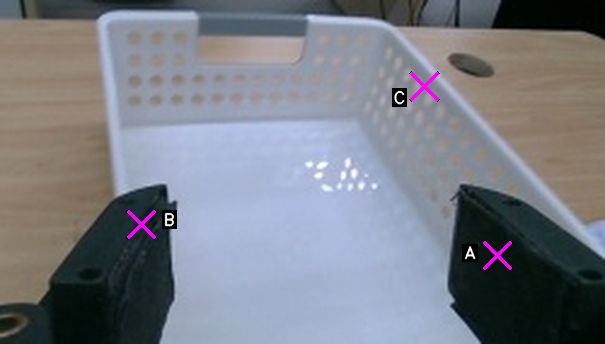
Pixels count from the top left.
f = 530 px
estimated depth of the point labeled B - 8.4 cm
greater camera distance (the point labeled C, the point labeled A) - the point labeled C
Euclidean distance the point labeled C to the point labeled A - 28.0 cm
